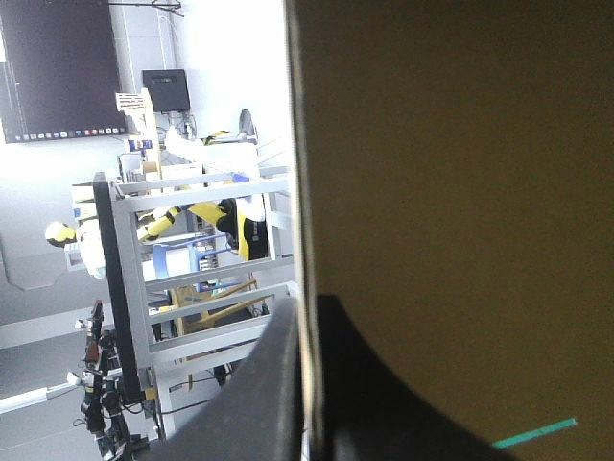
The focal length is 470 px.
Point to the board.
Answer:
[451,192]

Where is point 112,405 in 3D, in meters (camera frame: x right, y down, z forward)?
(-0.678, 0.710, 1.708)

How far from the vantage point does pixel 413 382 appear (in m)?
0.170

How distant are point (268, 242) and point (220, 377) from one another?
1102 mm

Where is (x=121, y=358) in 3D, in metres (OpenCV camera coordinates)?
(-0.581, 0.486, 1.528)

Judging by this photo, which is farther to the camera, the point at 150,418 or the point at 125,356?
the point at 150,418

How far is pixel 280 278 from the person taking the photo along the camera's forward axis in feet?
10.609

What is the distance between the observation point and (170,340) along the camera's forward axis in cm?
176.6

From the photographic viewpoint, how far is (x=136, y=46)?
5.190 m

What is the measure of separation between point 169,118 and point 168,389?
4.073m

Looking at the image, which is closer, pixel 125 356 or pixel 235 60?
pixel 125 356

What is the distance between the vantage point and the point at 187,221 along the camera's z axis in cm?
471.0

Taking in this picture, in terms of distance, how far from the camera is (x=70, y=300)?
5325 mm

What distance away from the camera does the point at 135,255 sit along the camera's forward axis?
1.570m

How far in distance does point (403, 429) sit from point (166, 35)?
227.91 inches

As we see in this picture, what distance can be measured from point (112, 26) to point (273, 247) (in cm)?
347.1

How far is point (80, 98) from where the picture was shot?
16.428 ft

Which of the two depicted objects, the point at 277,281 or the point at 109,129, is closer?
the point at 277,281
